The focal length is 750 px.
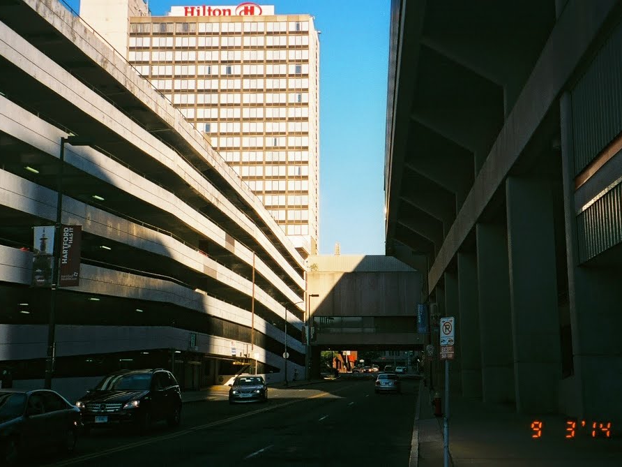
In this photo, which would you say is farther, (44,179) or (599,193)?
(44,179)

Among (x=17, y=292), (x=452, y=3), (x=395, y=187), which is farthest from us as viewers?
(x=395, y=187)

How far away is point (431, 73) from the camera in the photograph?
32.7 meters

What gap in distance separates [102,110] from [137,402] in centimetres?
2409

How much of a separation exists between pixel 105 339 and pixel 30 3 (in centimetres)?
1726

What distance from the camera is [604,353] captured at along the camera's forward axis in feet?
59.3

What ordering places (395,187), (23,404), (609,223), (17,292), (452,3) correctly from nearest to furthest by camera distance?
(23,404), (609,223), (452,3), (17,292), (395,187)

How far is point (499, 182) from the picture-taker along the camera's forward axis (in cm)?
2841

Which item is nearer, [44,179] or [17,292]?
[17,292]

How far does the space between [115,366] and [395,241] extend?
40.5m

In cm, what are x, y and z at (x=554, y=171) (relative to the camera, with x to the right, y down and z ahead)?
(872, -222, 2703)

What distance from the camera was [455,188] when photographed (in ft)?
146

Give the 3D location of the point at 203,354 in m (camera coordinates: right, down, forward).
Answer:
(-8.45, 9.58, 59.46)

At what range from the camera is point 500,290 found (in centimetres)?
3413

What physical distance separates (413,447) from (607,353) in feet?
18.6

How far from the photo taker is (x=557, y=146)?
22.8 metres

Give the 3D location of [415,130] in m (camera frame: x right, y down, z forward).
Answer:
(5.45, -5.39, 39.43)

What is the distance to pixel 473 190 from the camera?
35.6 meters

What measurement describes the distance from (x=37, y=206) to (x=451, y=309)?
30.1 m

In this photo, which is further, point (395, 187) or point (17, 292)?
point (395, 187)

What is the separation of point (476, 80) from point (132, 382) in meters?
20.5

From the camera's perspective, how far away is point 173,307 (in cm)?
5018

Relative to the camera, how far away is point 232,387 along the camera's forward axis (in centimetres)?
3683
